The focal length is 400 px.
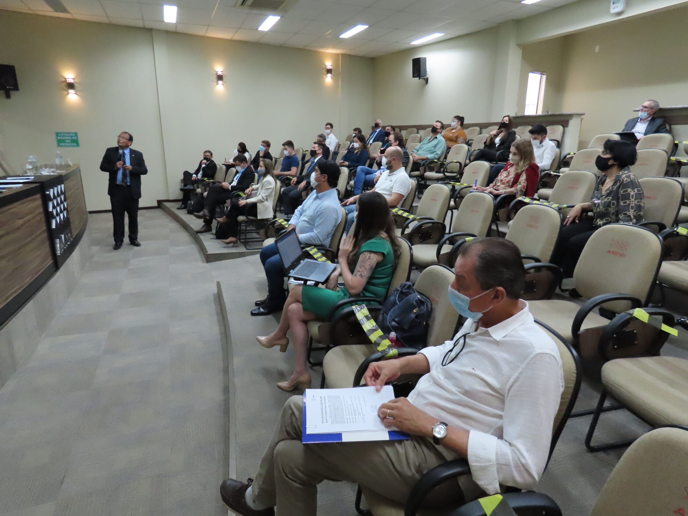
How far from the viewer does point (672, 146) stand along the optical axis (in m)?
4.15

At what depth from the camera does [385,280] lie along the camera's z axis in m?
2.10

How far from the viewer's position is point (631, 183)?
105 inches

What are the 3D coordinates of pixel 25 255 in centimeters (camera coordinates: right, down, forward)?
(-232, -2, 293)

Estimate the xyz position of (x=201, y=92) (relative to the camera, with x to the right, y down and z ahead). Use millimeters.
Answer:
(-2987, -3477, 8422)

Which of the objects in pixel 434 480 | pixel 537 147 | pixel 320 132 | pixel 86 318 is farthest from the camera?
pixel 320 132

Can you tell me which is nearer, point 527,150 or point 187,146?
point 527,150

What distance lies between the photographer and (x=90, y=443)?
6.41 feet

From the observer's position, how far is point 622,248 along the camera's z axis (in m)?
1.98

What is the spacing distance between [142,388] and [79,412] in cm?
32

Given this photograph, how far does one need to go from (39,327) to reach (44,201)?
1129 mm

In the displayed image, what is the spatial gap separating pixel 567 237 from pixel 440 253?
36.7 inches

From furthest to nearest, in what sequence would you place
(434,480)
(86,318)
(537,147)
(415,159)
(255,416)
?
(415,159)
(537,147)
(86,318)
(255,416)
(434,480)

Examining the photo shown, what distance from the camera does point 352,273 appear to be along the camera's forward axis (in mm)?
2254

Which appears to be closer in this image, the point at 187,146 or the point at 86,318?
the point at 86,318

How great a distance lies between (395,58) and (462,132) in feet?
13.1

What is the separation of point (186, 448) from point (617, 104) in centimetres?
863

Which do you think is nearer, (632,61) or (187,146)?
(632,61)

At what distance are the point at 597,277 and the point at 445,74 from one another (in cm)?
760

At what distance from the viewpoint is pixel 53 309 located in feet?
10.8

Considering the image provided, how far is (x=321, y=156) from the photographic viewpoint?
729 cm

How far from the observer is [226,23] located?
722 centimetres

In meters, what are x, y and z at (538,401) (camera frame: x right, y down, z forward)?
(0.46, 0.34, 0.95)
